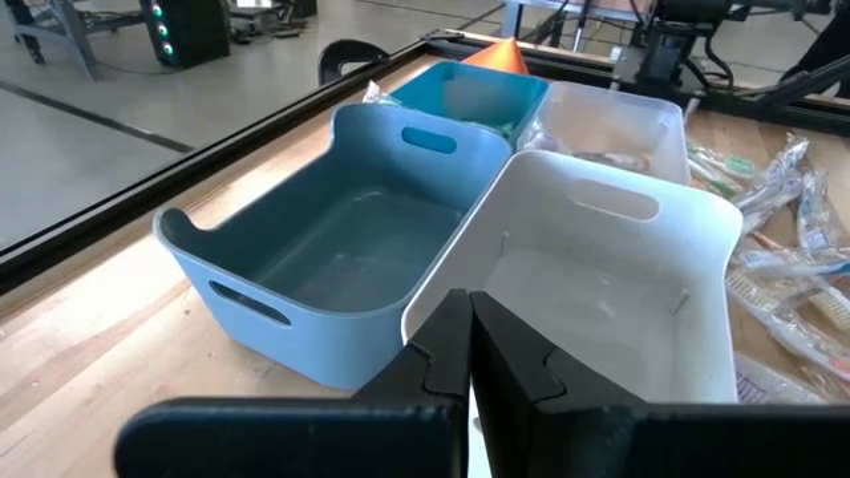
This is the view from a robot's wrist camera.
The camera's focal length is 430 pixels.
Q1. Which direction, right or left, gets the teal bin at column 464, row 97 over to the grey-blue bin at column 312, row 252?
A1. Left.

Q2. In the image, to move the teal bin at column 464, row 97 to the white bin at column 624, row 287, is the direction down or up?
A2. Down.

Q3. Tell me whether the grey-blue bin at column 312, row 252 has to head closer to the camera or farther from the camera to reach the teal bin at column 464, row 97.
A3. Farther.

